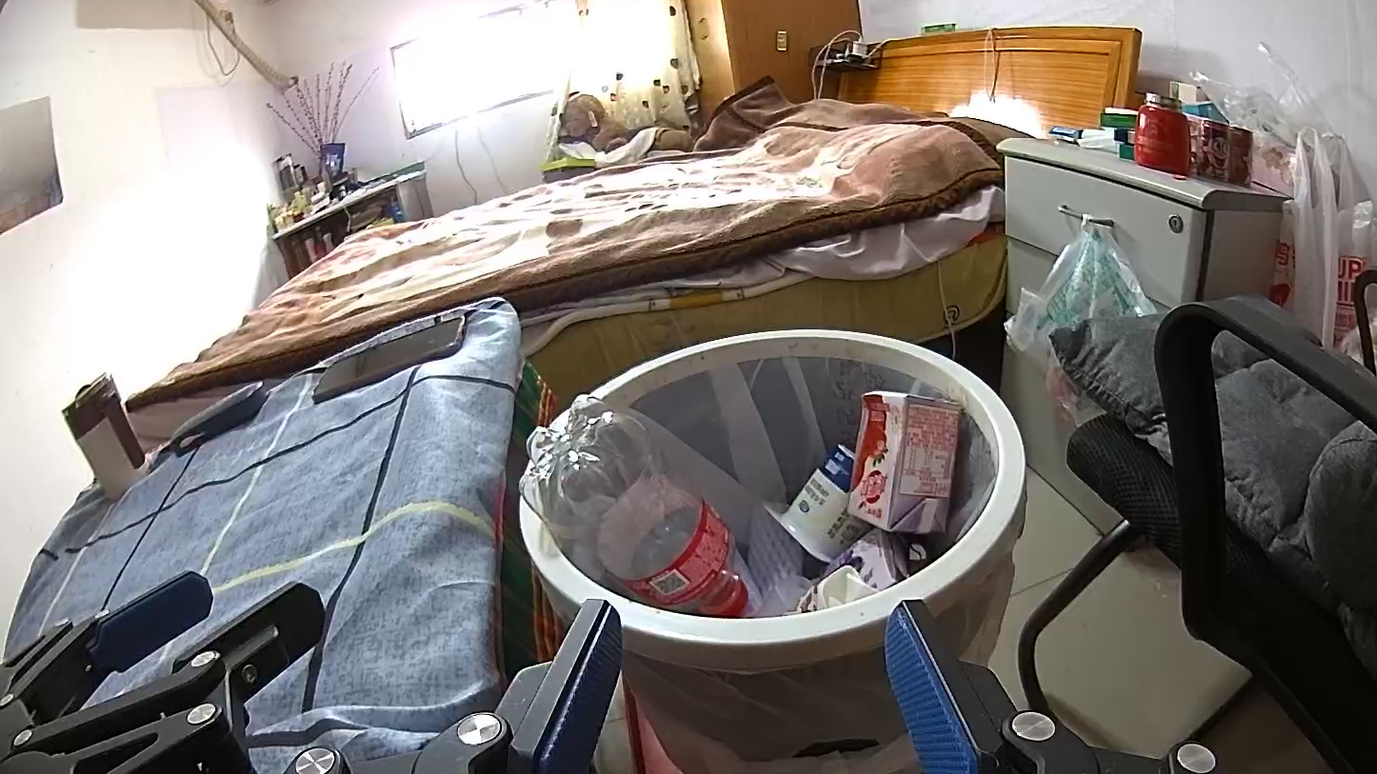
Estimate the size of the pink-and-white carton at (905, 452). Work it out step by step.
True size ≈ 6.9 cm
Endpoints: (895, 531), (914, 395)
Size in the image = √((914 − 895)² + (531 − 395)²) = 137 px
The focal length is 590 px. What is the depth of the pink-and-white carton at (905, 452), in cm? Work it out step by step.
Depth = focal length × true size / size in the image = 590 × 6.9 / 137 = 29.7 cm
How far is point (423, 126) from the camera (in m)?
2.200
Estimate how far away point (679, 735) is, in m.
0.228
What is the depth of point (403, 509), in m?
0.264
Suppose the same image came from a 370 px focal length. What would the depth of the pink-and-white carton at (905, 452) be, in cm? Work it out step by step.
Depth = focal length × true size / size in the image = 370 × 6.9 / 137 = 18.6 cm
